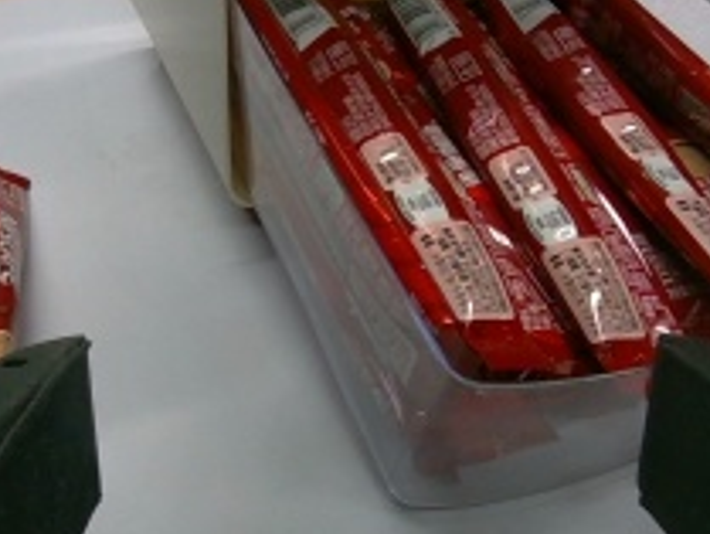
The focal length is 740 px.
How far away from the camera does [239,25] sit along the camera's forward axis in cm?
18.7

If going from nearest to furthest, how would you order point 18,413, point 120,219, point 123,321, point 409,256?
point 18,413
point 409,256
point 123,321
point 120,219

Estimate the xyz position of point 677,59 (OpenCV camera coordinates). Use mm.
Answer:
(81, -52, 195)

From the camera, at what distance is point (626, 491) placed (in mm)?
176

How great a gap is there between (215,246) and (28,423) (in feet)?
0.531

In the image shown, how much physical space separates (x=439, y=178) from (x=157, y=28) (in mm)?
158

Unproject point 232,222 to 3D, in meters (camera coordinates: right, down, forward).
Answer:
(-0.041, -0.015, 0.247)

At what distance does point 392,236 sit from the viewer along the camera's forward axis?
0.476 feet

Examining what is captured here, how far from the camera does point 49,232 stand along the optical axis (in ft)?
0.783

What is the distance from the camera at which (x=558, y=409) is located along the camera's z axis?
13.5cm

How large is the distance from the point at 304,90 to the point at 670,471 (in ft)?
0.380

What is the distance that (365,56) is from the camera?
0.197 metres

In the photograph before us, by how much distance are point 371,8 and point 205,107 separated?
0.060 m

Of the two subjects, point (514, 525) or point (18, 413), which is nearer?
point (18, 413)

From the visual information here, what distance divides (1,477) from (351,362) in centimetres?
10.9

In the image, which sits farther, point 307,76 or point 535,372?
point 307,76

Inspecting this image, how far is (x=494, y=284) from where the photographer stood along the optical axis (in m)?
0.151

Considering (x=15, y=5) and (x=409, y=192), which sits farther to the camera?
(x=15, y=5)

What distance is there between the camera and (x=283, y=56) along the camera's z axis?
18.0 cm

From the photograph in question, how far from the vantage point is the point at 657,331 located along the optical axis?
0.511 ft

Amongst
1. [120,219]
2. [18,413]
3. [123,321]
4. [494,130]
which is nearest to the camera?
[18,413]

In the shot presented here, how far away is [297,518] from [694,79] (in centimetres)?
14.5

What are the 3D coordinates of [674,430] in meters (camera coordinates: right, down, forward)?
(0.039, 0.020, 0.091)
